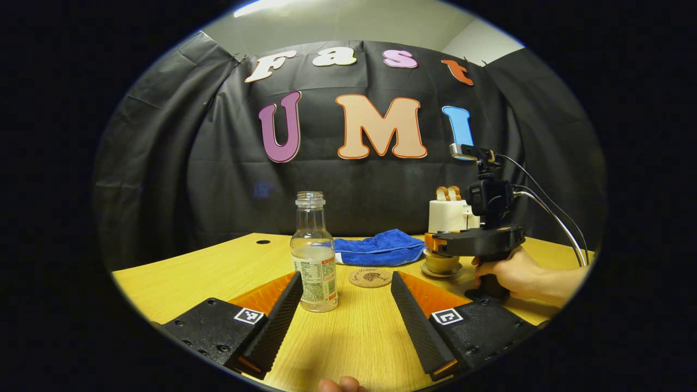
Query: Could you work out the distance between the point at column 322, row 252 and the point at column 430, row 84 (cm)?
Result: 94.1 centimeters or so.
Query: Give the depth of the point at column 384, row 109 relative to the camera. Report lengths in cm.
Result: 61.5 centimeters, roughly.
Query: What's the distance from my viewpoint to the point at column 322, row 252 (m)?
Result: 0.200 meters from the camera.
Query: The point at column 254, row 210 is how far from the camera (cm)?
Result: Roughly 68.3 centimeters from the viewpoint.
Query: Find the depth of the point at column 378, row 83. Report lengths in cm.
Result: It's roughly 61.2 centimeters from the lens.
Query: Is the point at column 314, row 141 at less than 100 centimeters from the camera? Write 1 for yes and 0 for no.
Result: 1
